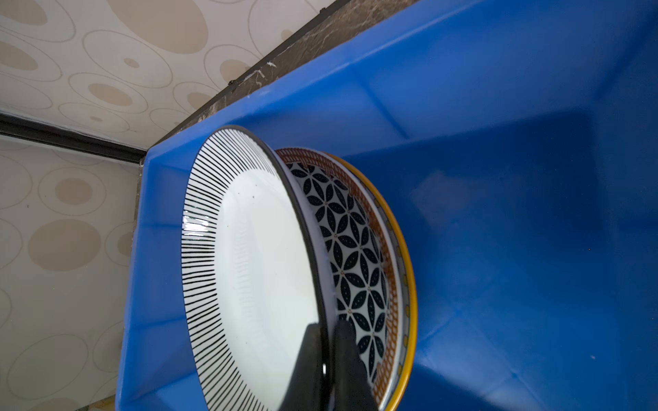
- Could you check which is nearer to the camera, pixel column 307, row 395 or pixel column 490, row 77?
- pixel column 307, row 395
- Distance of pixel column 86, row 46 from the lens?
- about 0.321 m
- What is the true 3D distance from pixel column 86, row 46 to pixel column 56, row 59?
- about 0.066 m
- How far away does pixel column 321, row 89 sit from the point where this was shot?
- about 0.114 m
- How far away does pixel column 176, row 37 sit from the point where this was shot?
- about 0.314 m
